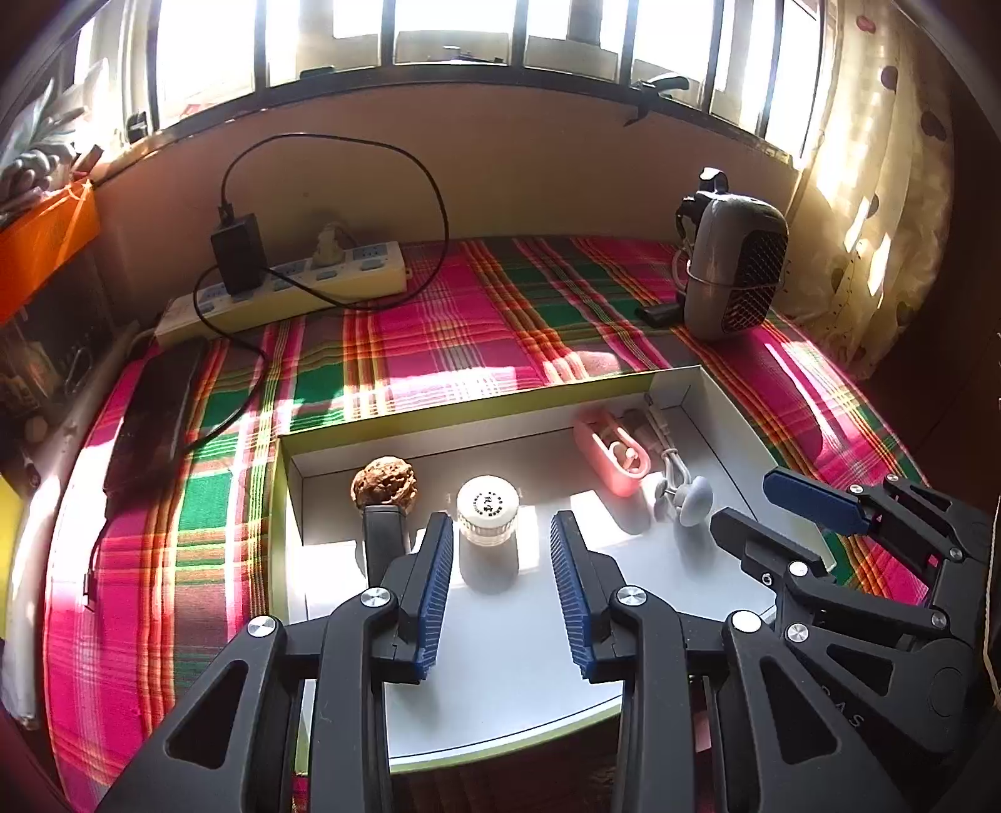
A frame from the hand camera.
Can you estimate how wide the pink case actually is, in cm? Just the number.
2.6
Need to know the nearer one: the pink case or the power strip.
pink case
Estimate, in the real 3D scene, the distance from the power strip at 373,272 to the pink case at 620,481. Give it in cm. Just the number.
26.0
